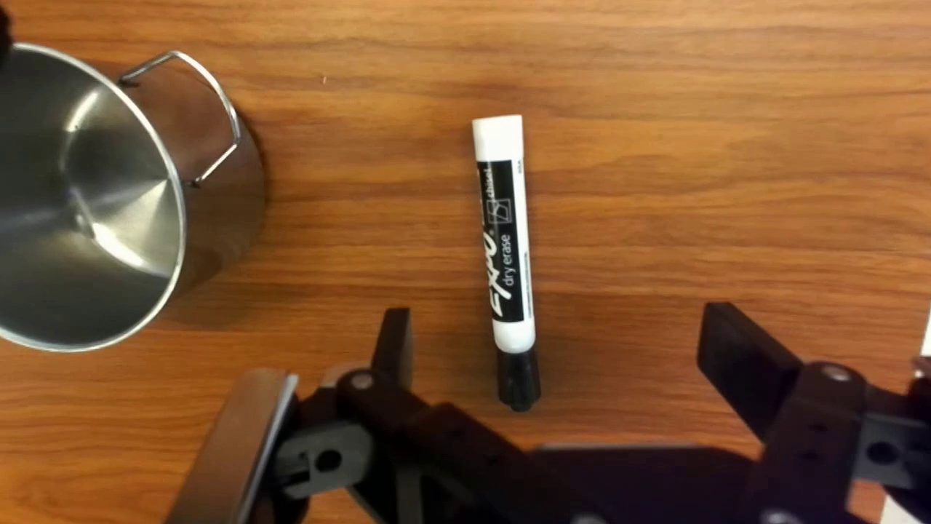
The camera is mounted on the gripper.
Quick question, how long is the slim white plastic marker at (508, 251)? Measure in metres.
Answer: 0.130 m
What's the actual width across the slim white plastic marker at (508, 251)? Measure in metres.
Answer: 0.018 m
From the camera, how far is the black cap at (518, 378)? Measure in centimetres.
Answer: 24.0 cm
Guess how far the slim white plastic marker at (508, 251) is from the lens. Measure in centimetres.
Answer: 21.9 cm
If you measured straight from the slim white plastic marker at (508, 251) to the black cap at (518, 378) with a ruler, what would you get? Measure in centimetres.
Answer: 6.1 cm
